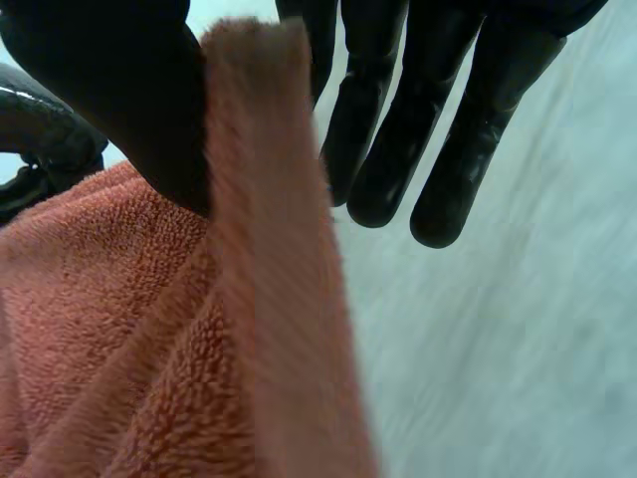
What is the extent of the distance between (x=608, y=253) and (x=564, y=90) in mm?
281

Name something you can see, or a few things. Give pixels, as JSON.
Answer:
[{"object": "towel", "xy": [149, 329]}]

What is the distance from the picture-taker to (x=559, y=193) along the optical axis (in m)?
0.596

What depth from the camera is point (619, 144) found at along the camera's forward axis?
581 mm

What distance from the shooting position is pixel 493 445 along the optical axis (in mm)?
536

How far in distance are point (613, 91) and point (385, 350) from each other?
542 millimetres

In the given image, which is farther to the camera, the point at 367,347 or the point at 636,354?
the point at 367,347

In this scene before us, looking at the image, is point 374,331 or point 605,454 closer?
point 605,454

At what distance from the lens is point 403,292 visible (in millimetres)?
656

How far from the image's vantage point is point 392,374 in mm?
622

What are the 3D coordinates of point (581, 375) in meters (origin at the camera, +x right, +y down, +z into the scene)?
(0.356, 0.187, 0.517)

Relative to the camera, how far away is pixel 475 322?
23.40 inches

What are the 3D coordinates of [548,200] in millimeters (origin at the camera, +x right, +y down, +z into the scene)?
(360, -54, 600)

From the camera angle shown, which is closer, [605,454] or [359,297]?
[605,454]

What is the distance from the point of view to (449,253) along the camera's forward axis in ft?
2.109

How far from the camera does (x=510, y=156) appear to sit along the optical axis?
64.6 cm

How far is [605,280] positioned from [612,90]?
304mm
